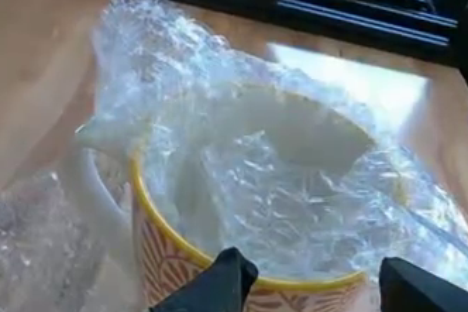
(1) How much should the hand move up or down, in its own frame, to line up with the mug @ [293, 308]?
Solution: 21 mm down
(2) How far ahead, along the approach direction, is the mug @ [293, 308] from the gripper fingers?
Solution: 21 mm
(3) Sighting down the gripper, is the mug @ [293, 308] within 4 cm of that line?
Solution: yes
